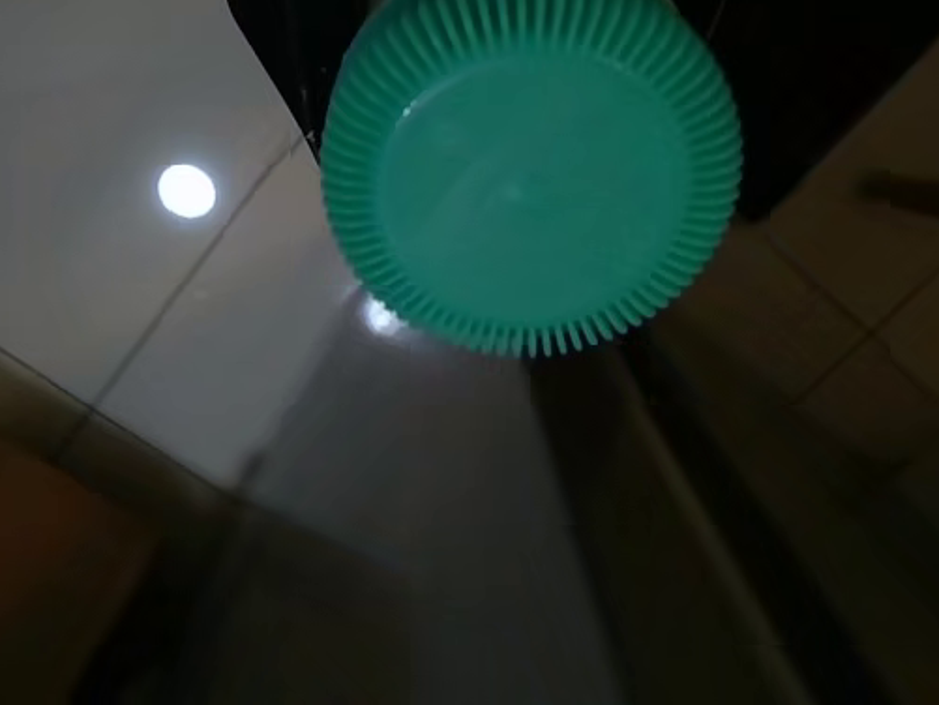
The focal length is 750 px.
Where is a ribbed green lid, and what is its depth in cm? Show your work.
Location: (533, 134)
Opposite edges: (323, 150), (739, 150)
Apparent size = 739 - 323 = 416 px
Real size ~ 3.4 cm
Depth = focal length * real size / apparent size = 750 * 3.4 / 416 = 6.1 cm
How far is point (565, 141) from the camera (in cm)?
6.1
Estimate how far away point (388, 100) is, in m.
0.06
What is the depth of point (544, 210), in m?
0.06
